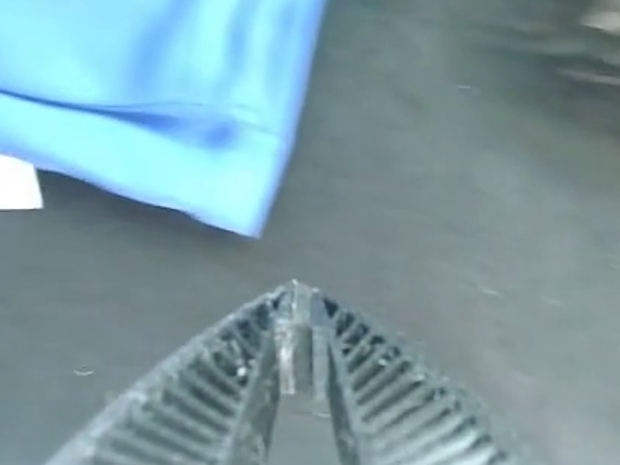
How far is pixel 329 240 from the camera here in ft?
0.718

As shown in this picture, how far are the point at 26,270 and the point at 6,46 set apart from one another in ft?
0.225

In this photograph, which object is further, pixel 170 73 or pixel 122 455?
pixel 170 73

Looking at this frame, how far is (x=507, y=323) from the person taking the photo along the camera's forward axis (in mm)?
223

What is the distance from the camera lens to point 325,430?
22.6 cm

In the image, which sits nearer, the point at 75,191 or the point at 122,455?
the point at 122,455

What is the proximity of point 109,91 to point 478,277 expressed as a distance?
0.415 ft

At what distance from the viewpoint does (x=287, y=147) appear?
8.34 inches

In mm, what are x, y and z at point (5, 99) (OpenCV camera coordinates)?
(-83, -37, 193)

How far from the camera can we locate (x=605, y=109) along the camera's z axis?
0.217m

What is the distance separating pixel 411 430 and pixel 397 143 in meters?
0.134

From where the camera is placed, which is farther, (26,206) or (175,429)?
(26,206)

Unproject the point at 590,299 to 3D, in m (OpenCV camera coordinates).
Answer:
(0.093, 0.022, 0.223)

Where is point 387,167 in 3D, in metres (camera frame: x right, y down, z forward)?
(0.025, -0.021, 0.217)

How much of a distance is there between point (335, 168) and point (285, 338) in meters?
0.102

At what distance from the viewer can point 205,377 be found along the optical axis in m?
0.108

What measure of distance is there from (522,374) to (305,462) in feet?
0.252

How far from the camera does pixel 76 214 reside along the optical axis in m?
0.216

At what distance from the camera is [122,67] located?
194 millimetres

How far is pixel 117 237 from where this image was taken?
21.7 cm

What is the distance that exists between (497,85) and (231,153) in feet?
0.289
